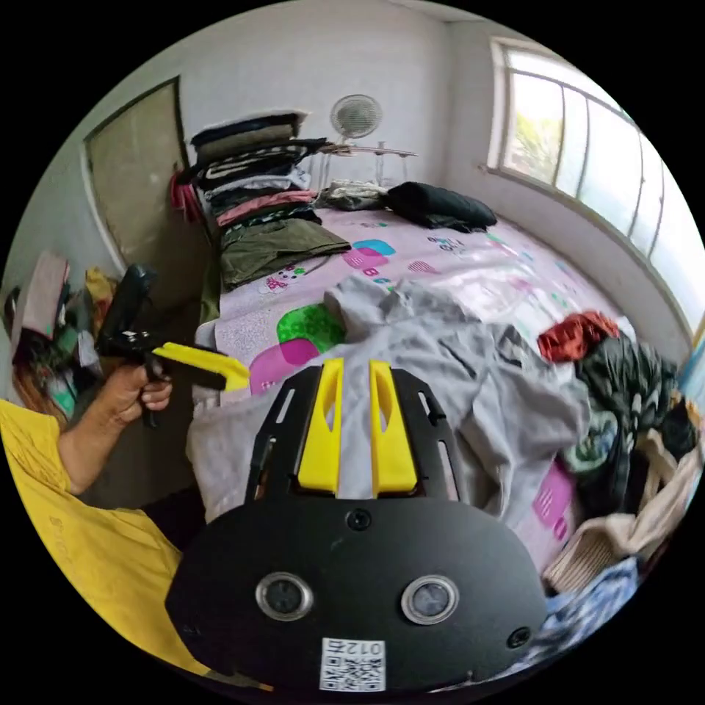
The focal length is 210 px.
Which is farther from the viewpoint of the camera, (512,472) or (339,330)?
(339,330)

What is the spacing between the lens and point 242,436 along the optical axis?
8.94 inches

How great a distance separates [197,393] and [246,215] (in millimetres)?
622

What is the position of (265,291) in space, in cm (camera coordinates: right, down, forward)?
(-20.7, -15.5, 43.5)

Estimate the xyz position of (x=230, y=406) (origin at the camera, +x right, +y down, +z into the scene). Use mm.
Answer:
(-162, 61, 236)

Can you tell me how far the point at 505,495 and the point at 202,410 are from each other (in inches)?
16.85

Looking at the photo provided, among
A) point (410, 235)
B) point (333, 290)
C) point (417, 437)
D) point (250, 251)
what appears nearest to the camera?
point (417, 437)

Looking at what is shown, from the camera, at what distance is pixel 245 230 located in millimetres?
547

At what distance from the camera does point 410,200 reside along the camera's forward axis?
759 mm

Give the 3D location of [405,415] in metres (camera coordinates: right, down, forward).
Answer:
(0.020, 0.023, 0.081)

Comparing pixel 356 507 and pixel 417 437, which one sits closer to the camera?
pixel 356 507

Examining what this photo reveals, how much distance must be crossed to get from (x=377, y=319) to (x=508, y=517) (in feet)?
1.145

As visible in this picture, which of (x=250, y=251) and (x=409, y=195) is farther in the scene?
(x=409, y=195)

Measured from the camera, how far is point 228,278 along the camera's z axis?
1.335 ft

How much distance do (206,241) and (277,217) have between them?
3.828 feet

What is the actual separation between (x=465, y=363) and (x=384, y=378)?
0.908 feet

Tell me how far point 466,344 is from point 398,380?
0.302 m

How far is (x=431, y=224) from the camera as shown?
2.425ft

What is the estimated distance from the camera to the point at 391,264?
1.734 ft

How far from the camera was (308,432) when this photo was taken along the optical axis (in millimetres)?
74

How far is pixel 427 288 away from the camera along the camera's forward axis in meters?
0.349

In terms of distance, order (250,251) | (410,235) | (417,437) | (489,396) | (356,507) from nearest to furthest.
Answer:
1. (356,507)
2. (417,437)
3. (489,396)
4. (250,251)
5. (410,235)

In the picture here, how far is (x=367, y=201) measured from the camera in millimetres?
877
